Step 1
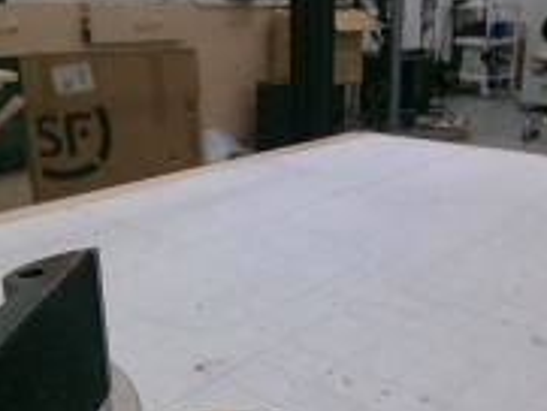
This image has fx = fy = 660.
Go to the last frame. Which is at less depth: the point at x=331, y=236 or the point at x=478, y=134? The point at x=331, y=236
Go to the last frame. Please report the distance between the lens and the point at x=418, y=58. 14.7 feet
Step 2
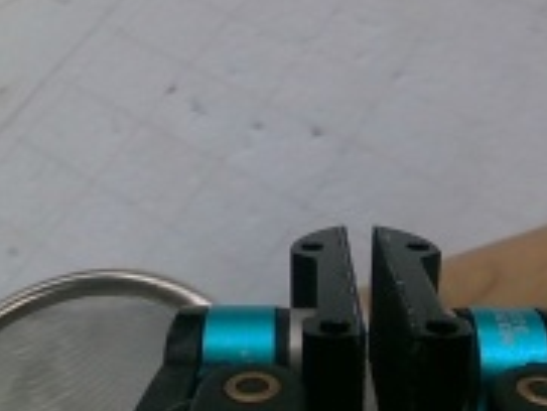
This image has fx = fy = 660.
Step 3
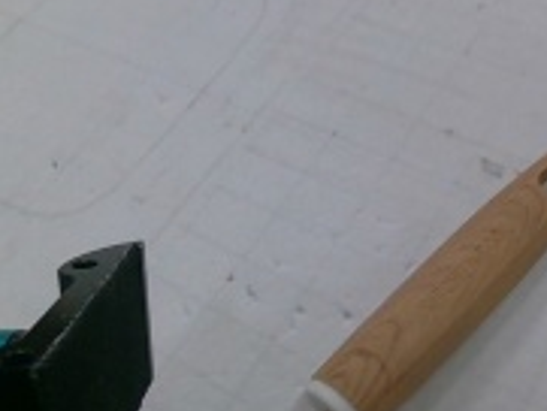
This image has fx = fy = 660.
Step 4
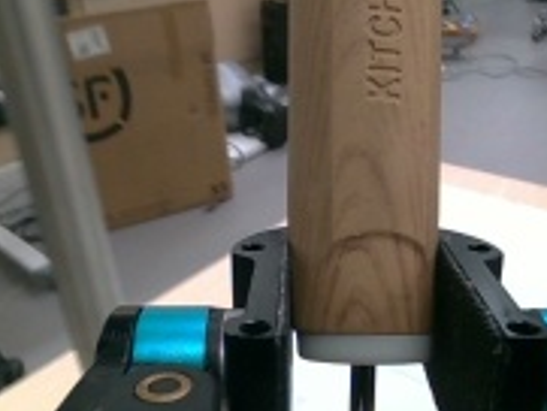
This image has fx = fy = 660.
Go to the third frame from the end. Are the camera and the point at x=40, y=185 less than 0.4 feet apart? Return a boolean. False
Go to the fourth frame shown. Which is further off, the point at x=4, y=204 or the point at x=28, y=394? The point at x=4, y=204
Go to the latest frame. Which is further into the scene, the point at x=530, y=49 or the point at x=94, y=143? The point at x=530, y=49
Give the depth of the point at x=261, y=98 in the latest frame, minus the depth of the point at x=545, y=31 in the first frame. -4.7 feet
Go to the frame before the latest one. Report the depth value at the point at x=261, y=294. 0.7 feet
